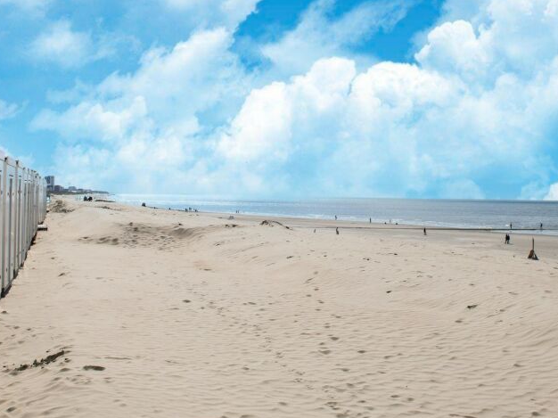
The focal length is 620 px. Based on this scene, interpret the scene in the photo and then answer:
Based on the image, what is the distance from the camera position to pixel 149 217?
4049cm

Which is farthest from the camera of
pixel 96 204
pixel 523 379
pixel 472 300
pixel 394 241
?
pixel 96 204

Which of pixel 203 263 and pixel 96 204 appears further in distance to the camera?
pixel 96 204

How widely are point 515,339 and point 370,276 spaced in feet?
19.8

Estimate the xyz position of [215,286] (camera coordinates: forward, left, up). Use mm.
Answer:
(16788, 1689, -2067)

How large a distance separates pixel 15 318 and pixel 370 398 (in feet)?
23.9

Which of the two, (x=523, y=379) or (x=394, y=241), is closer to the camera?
(x=523, y=379)

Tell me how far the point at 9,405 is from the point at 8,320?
474 cm

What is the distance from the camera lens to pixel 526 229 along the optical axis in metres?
58.5

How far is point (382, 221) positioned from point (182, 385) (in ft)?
207

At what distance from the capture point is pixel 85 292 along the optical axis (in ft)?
47.8

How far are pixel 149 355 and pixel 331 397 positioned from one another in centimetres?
310

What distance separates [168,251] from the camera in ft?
85.4

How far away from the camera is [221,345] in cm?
1048

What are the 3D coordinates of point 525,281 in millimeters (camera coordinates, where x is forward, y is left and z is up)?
(15379, -6181, -1803)

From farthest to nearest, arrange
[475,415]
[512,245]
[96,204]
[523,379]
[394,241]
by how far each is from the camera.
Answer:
[96,204] → [512,245] → [394,241] → [523,379] → [475,415]

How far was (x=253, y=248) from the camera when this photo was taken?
23003mm

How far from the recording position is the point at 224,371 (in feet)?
29.5

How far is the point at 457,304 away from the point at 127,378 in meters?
7.81

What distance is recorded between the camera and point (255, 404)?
25.0 ft

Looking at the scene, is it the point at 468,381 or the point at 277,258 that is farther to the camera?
the point at 277,258

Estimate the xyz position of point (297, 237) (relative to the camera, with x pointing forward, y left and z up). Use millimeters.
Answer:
(25683, -784, -1168)

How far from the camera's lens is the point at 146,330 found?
443 inches
